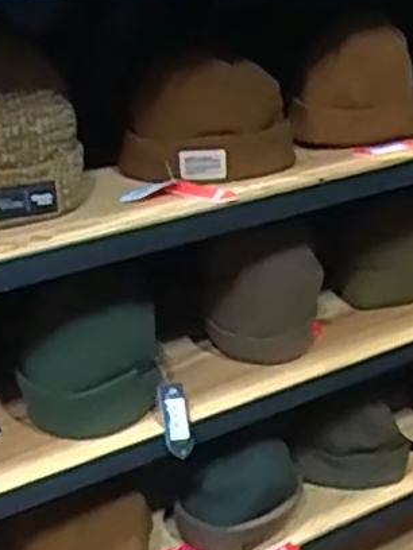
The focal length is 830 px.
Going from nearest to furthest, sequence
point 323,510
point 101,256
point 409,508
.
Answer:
point 101,256, point 323,510, point 409,508

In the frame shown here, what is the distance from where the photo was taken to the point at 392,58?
0.890 metres

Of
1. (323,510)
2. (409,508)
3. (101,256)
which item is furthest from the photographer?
(409,508)

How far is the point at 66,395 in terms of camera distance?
2.696 feet

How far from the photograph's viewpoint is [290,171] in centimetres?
84.8

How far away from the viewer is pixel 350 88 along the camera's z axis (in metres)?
0.871

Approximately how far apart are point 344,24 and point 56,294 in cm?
52.1

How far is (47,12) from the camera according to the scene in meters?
0.859

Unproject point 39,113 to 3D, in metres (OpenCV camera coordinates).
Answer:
(-0.143, -0.138, 0.709)

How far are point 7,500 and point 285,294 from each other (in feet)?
1.193

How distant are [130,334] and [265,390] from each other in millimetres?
176

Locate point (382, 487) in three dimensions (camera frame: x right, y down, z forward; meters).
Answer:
(0.227, 0.275, 1.086)

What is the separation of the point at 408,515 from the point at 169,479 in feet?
1.779

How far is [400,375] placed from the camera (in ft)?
3.927

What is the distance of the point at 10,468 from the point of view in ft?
2.595

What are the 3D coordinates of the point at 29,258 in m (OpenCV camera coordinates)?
(-0.151, -0.014, 0.703)

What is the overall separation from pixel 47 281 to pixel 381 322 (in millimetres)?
461

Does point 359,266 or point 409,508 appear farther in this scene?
point 409,508

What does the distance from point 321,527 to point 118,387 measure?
0.360 m

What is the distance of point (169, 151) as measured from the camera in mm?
794

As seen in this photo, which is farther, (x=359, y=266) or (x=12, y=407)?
(x=359, y=266)

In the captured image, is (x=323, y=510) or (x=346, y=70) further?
(x=323, y=510)

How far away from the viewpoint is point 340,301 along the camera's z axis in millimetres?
1079
